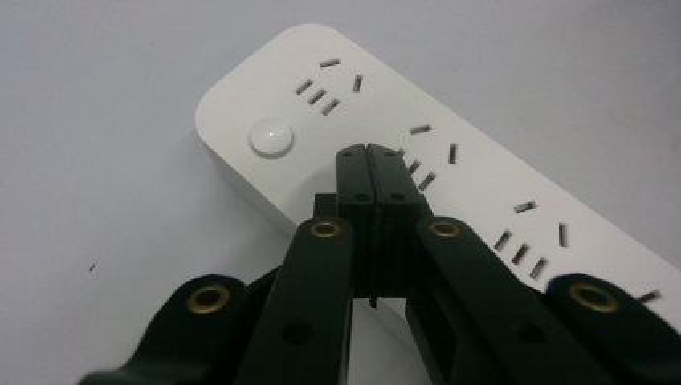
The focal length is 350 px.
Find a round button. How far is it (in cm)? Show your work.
Position in the image: (272, 137)
Endpoints: (249, 138), (293, 138)
Span in pixels = 293 - 249 = 44 px
Actual span: about 1.4 cm
Depth = focal length * actual span / span in pixels = 350 * 1.4 / 44 = 11.1 cm
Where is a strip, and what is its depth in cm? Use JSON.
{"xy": [482, 175], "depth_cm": 11.6}
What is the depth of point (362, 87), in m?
0.127
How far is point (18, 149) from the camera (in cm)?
14.8
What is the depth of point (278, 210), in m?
0.111
